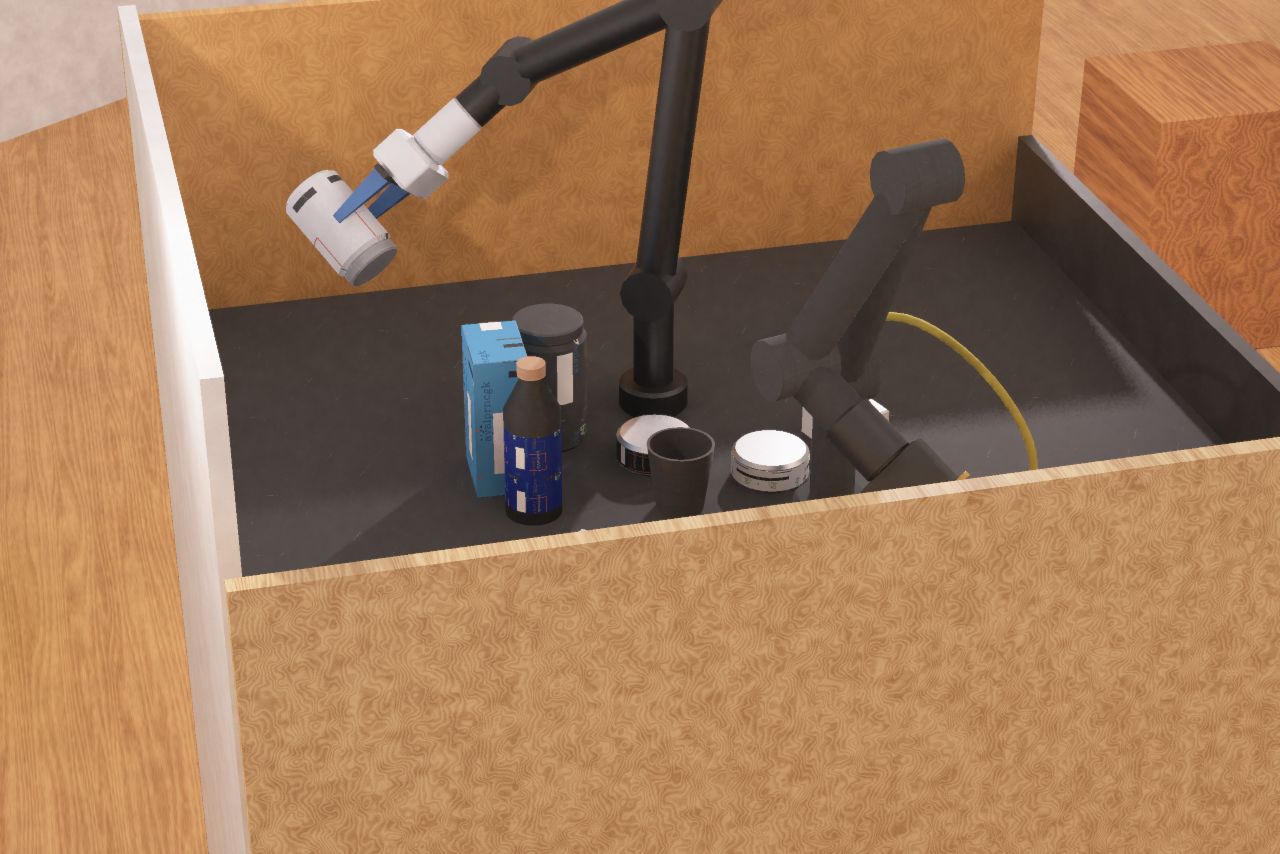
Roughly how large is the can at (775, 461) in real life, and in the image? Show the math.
True size ≈ 8.3 cm
Opposite edges: (731, 461), (808, 461)
Size in pixels = 808 - 731 = 77 px
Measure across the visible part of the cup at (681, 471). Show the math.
True size ≈ 6.2 cm
Opposite edges: (652, 475), (710, 468)
Size in pixels = √((710 - 652)² + (475 - 468)²) = 58 px
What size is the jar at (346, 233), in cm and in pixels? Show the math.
True size ≈ 13.3 cm
Opposite edges: (303, 183), (379, 272)
Size in pixels = √((379 - 303)² + (272 - 183)²) = 117 px
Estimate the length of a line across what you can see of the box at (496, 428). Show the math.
True size ≈ 18.7 cm
Opposite edges: (493, 322), (499, 495)
Size in pixels = √((499 - 493)² + (495 - 322)²) = 173 px
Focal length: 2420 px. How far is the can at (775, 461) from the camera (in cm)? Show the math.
Distance = focal length × true size / size in pixels = 2420 × 8.3 / 77 = 260.9 cm
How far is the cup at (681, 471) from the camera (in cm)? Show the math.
Distance = focal length × true size / size in pixels = 2420 × 6.2 / 58 = 258.7 cm
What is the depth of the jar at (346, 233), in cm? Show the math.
Distance = focal length × true size / size in pixels = 2420 × 13.3 / 117 = 275.1 cm
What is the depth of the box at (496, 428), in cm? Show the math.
Distance = focal length × true size / size in pixels = 2420 × 18.7 / 173 = 261.6 cm
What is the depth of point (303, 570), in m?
2.04
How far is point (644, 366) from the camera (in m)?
2.75
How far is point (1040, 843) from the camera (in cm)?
238.8
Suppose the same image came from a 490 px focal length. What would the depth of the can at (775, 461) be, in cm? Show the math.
Distance = focal length × true size / size in pixels = 490 × 8.3 / 77 = 52.8 cm
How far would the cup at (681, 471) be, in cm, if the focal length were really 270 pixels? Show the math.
Distance = focal length × true size / size in pixels = 270 × 6.2 / 58 = 28.9 cm
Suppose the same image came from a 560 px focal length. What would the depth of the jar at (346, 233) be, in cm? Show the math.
Distance = focal length × true size / size in pixels = 560 × 13.3 / 117 = 63.7 cm
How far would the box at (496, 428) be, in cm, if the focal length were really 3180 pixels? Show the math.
Distance = focal length × true size / size in pixels = 3180 × 18.7 / 173 = 343.7 cm
